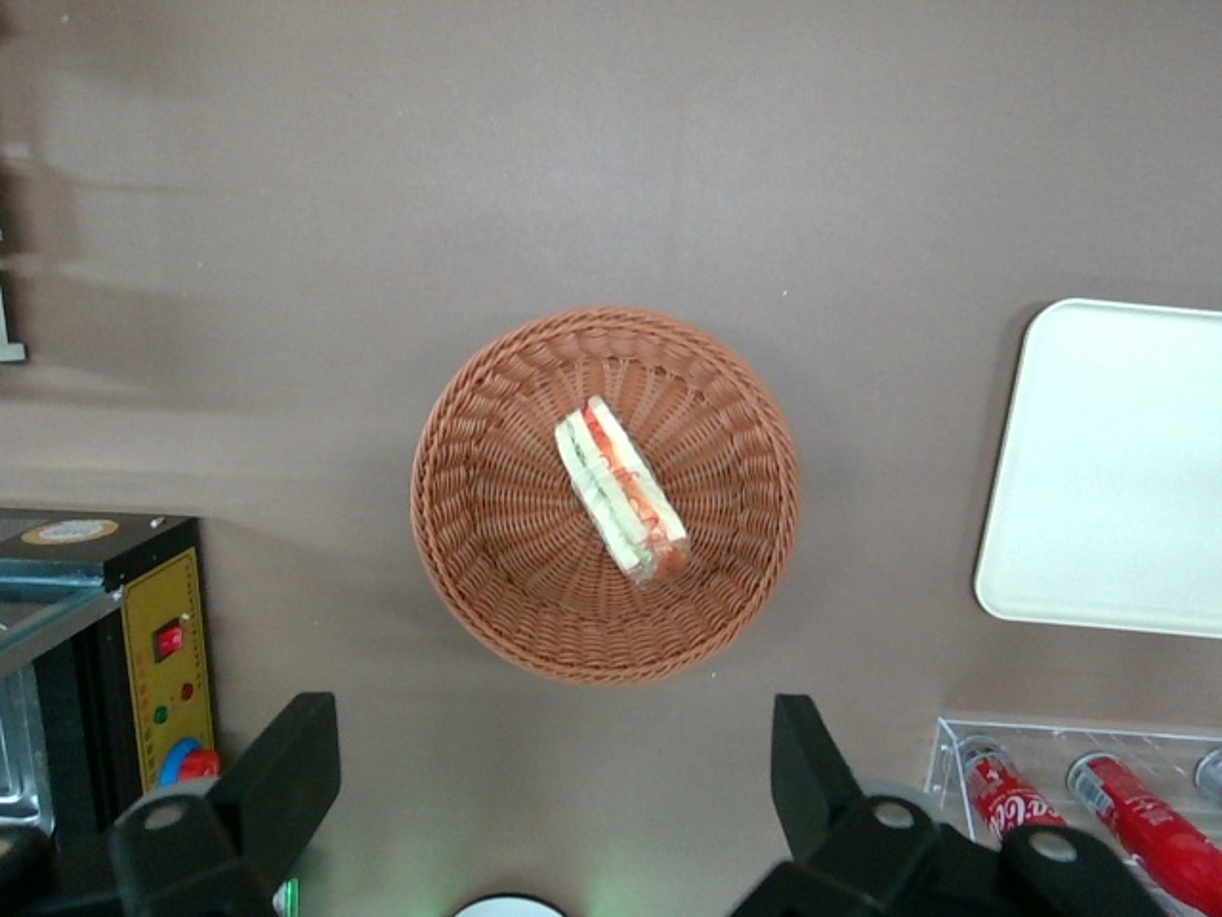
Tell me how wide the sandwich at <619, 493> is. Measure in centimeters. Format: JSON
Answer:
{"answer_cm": 5.2}
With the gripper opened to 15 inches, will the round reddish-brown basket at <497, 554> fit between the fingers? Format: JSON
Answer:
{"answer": true}
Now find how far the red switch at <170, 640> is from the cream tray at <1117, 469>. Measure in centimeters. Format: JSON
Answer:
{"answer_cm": 77.7}
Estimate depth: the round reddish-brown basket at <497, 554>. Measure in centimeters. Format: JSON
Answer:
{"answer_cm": 61.3}
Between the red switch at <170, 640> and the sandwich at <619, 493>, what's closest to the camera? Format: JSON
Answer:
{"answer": "sandwich"}
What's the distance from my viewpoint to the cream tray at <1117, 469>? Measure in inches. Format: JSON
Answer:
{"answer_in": 23.6}
